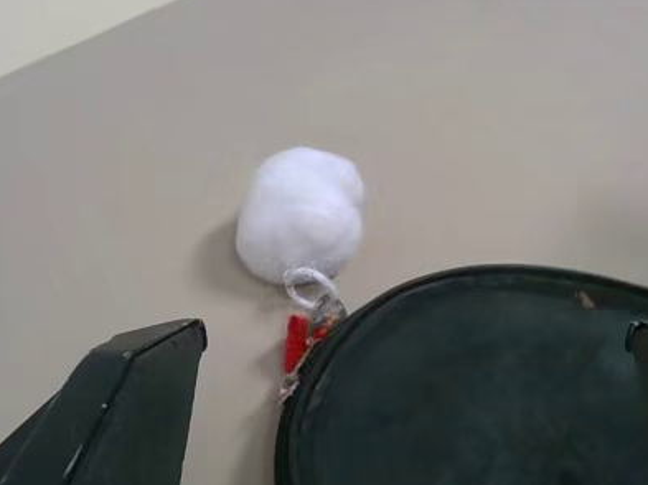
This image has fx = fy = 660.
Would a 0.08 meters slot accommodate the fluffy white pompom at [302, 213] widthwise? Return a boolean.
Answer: True
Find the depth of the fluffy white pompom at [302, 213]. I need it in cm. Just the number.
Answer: 26.2
